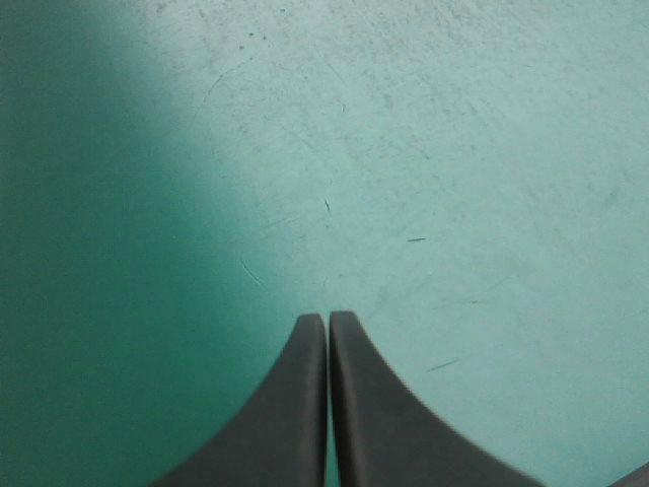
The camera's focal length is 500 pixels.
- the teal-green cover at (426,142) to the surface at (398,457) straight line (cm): 24.2
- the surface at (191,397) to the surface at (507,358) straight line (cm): 14.5
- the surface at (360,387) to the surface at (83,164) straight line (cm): 27.7
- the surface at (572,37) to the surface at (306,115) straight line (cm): 17.2
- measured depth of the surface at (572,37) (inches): 12.4
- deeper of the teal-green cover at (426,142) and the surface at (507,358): teal-green cover at (426,142)
